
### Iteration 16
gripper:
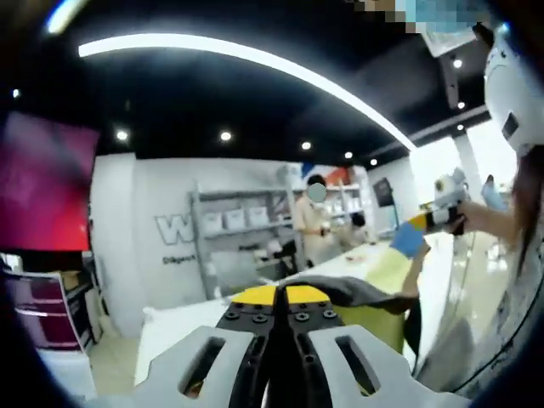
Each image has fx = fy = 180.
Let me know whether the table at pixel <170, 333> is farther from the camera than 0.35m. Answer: Yes
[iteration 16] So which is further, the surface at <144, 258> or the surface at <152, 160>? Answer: The surface at <152, 160>
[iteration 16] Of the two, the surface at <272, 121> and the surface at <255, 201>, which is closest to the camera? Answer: The surface at <272, 121>

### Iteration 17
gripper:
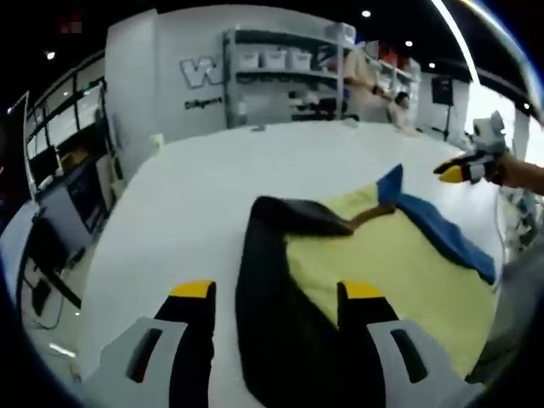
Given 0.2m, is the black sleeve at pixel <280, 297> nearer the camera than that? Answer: Yes
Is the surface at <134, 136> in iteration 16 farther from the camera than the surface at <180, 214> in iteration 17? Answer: Yes
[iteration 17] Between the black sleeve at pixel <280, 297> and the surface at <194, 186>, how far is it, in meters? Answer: Approx. 0.33m

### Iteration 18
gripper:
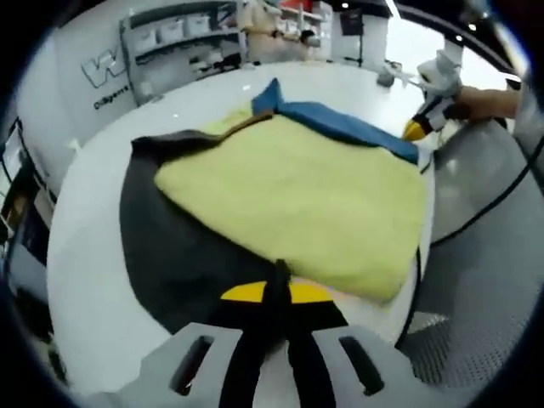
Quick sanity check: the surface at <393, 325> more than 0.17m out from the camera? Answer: No
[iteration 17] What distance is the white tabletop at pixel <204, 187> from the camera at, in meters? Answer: Approx. 0.38m
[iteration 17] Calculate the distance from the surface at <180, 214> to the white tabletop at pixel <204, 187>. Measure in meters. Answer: Approx. 0.10m
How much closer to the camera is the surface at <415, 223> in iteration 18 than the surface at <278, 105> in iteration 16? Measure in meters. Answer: 2.46m
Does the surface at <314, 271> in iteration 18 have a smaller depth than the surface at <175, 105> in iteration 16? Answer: Yes
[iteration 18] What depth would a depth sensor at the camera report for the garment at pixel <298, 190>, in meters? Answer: Approx. 0.19m
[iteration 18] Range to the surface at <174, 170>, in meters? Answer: Approx. 0.22m
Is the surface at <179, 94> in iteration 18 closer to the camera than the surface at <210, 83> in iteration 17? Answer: Yes
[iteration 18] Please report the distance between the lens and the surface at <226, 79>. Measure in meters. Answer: Approx. 0.74m
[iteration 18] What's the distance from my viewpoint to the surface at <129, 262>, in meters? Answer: Approx. 0.13m
